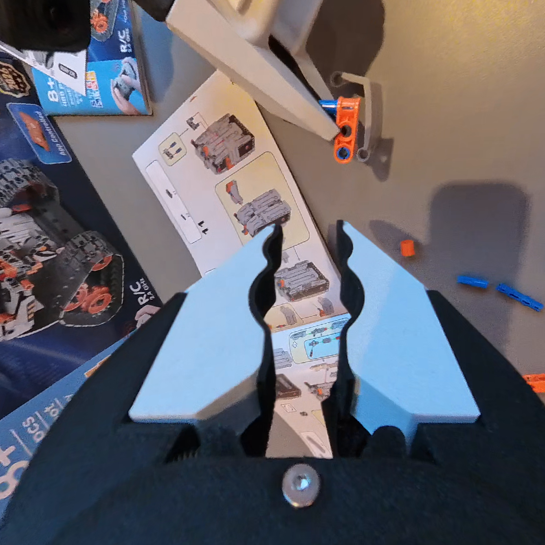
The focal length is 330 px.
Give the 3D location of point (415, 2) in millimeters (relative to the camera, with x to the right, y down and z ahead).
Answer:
(69, -130, 143)

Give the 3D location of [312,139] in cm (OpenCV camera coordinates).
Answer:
(2.7, -8.3, 19.8)

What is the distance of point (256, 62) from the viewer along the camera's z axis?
0.106 meters

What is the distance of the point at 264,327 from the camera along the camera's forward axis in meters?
0.085

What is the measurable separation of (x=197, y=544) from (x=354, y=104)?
0.125m

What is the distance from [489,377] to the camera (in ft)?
0.218

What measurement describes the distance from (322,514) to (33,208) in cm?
31.4

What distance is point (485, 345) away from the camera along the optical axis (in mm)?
73

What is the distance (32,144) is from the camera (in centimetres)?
29.4

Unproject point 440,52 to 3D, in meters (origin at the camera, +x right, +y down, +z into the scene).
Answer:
(0.083, -0.108, 0.146)

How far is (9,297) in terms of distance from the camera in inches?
10.18

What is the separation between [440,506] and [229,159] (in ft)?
0.740

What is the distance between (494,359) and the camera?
2.74 inches

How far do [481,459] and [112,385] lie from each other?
0.239ft

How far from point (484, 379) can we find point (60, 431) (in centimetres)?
8.5

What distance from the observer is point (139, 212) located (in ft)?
1.016

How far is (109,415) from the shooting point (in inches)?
2.75
